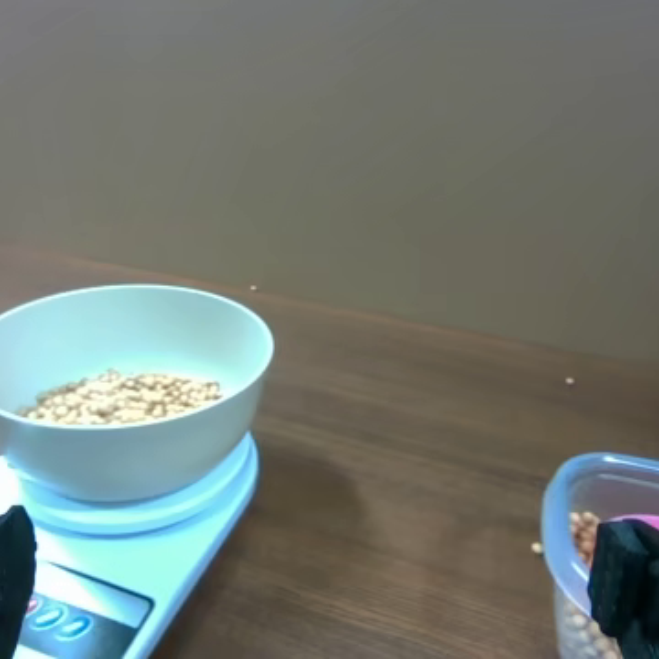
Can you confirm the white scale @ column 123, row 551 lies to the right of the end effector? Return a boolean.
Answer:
False
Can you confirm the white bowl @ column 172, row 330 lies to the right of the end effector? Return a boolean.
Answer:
False
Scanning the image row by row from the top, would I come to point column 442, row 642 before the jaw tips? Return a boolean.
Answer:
False
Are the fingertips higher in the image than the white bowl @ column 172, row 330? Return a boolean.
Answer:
False
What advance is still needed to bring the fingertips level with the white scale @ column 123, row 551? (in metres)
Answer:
Approximately 0.154 metres
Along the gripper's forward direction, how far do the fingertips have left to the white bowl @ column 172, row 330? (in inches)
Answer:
Approximately 11.8 inches
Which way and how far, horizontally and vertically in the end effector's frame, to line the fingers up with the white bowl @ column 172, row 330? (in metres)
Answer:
Left 0.106 metres, down 0.101 metres
